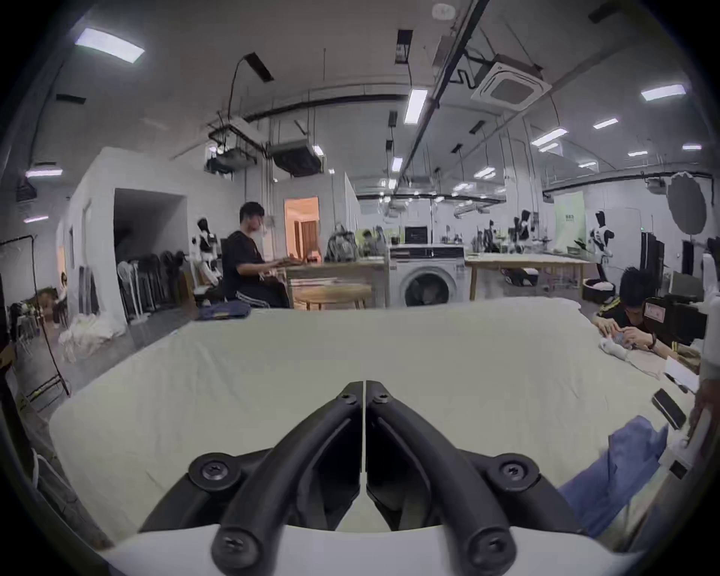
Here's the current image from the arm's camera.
Measured from the camera, the spot at pixel (x=293, y=221) is 6.55 m away.
Measured from the camera, the spot at pixel (x=296, y=318) is 0.95 m away.
Measured from the camera, the spot at pixel (x=411, y=221) is 8.00 m away.
Measured from the camera, the spot at pixel (x=288, y=210) is 6.43 m away.
Measured from the camera, the spot at pixel (x=258, y=153) is 5.01 m away.
Measured from the camera, the spot at pixel (x=269, y=439) is 0.30 m away.
